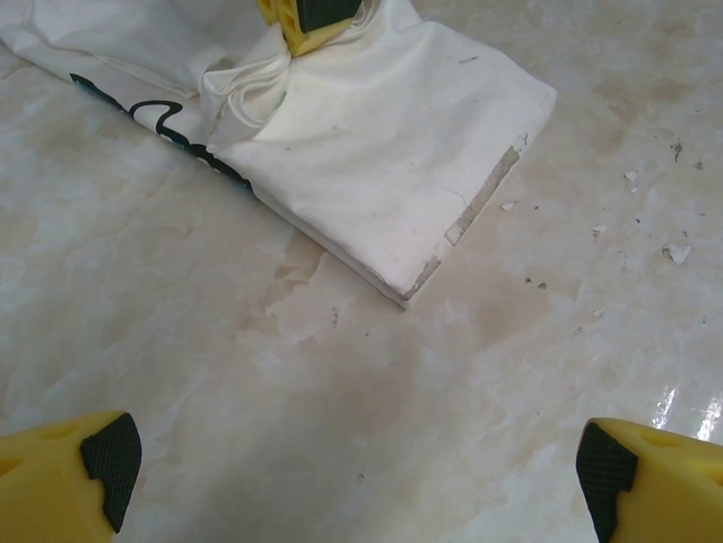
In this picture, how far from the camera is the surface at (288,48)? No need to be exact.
I'd estimate 0.25 m.

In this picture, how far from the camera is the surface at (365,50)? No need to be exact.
I'd estimate 0.28 m.

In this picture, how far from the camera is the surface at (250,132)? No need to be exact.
I'd estimate 0.26 m.

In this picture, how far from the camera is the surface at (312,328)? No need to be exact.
I'd estimate 0.25 m.

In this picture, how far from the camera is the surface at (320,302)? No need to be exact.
I'd estimate 0.25 m.

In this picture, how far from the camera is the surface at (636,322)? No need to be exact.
I'd estimate 0.23 m.

